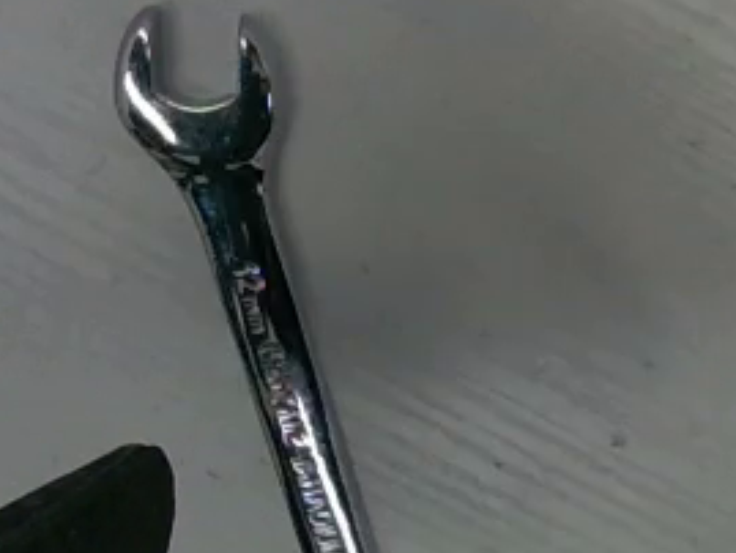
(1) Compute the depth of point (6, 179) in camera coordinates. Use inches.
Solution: 6.9in
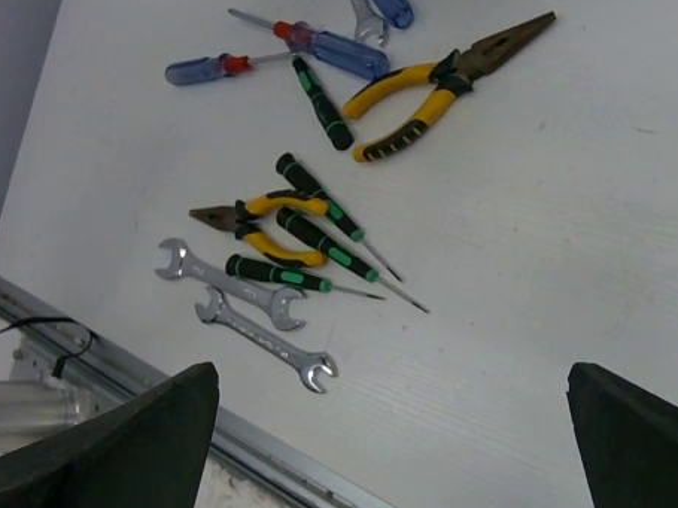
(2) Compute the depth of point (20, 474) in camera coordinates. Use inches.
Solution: 3.3in
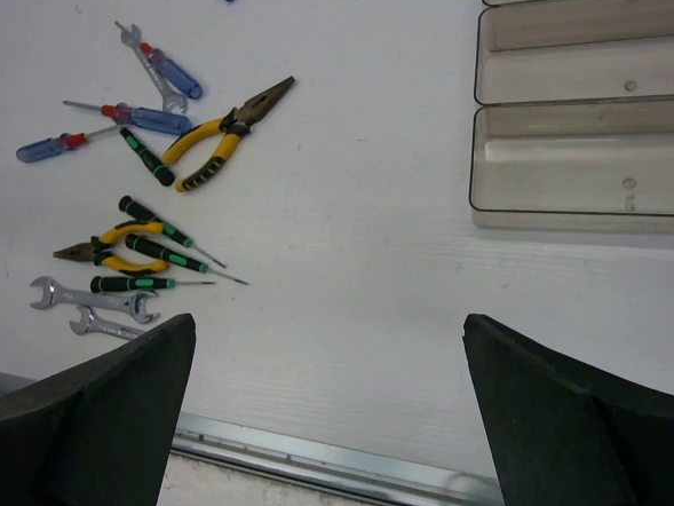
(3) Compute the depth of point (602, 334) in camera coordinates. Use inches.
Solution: 12.9in
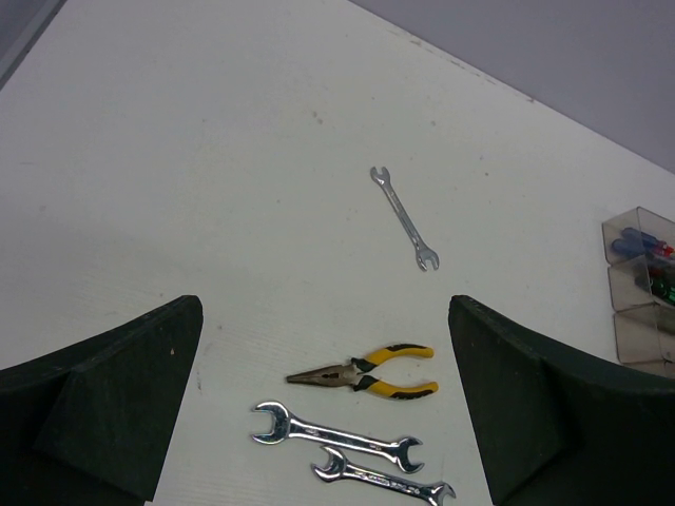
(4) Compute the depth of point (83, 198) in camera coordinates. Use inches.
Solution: 15.0in
